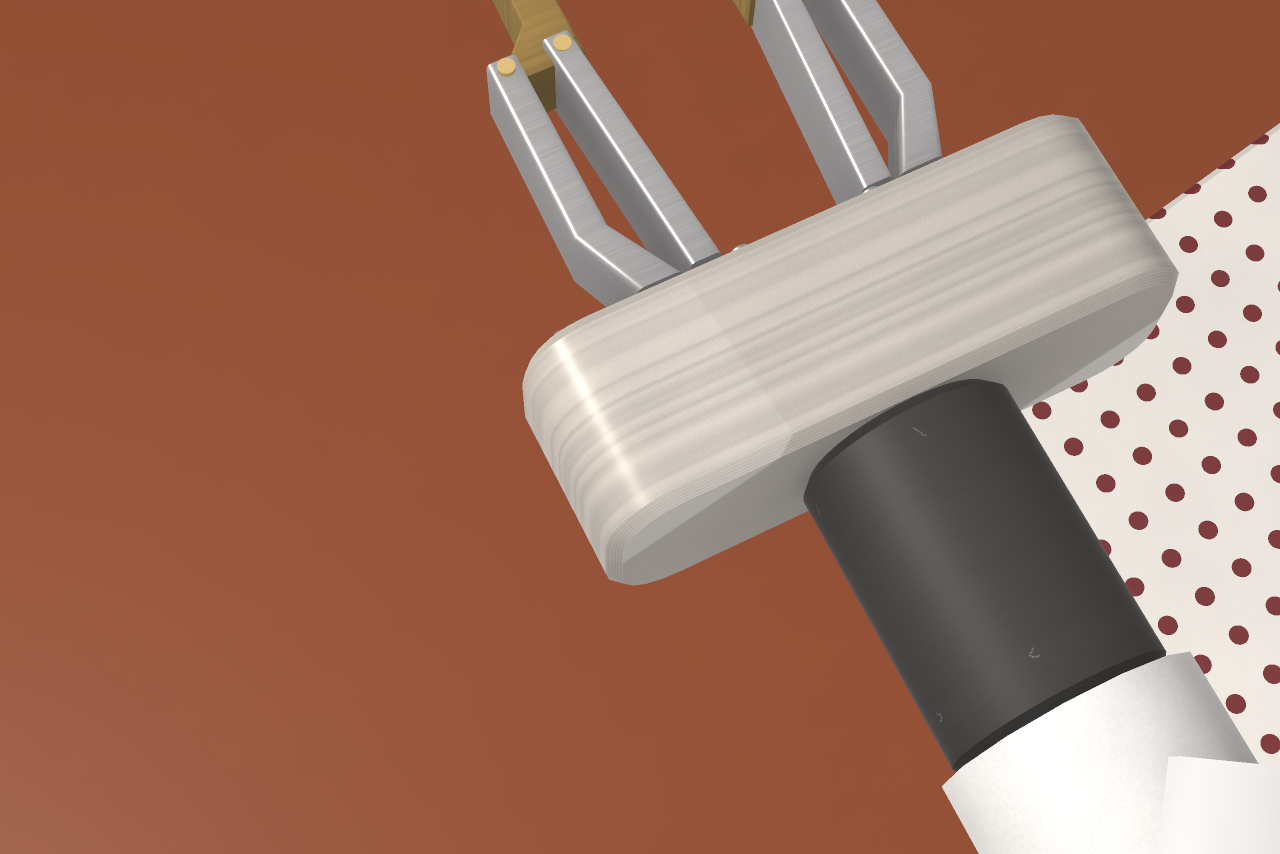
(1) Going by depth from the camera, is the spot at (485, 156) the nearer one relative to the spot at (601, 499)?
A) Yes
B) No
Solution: B
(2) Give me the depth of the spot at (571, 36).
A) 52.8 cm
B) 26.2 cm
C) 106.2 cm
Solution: A
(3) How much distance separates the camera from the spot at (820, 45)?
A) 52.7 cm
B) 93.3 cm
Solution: A
